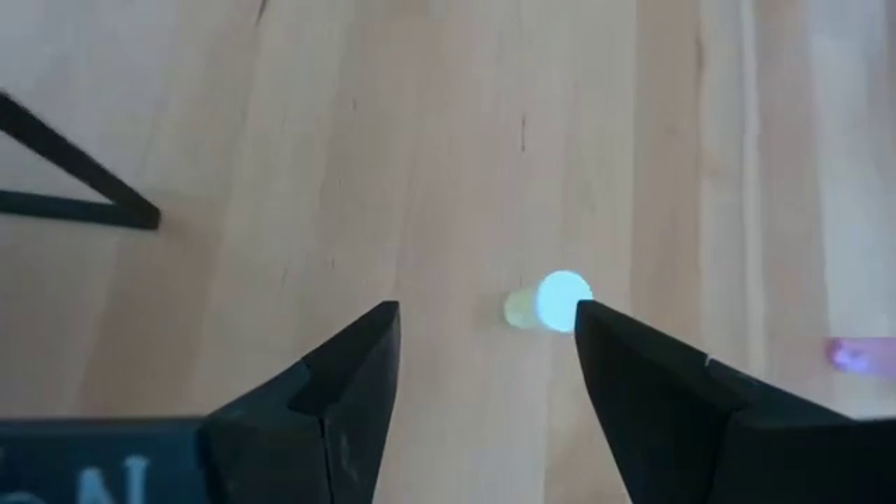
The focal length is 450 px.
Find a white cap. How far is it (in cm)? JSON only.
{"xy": [549, 304], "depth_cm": 19.7}
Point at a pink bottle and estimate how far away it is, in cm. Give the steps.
Position in the image: (850, 356)
Edges: (861, 338), (861, 373)
Apparent span = 373 - 338 = 35 px
Actual span ≈ 2.1 cm
Distance = focal length * actual span / apparent span = 450 * 2.1 / 35 = 27.0 cm
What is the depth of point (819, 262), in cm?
29.7
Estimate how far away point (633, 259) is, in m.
0.275
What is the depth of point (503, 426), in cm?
24.2
